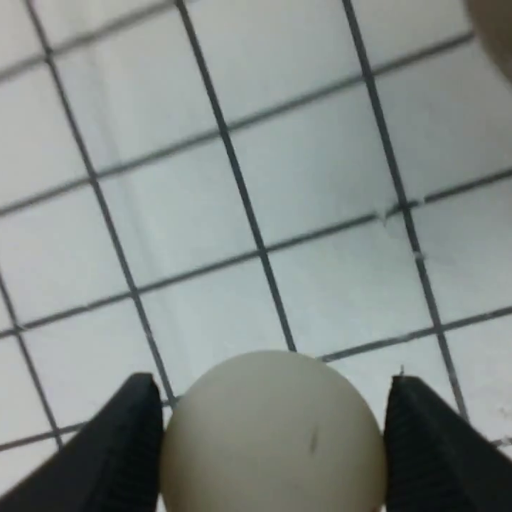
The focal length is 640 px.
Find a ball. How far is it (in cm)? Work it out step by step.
Pixel: (275, 443)
Edge pixels: (166, 431), (380, 431)
Size in the image = 380 - 166 = 214 px
Real size ~ 3.5 cm
Distance = focal length * real size / size in the image = 640 * 3.5 / 214 = 10.5 cm
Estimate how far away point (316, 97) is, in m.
0.180
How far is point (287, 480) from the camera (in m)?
0.097
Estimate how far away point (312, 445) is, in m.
0.098
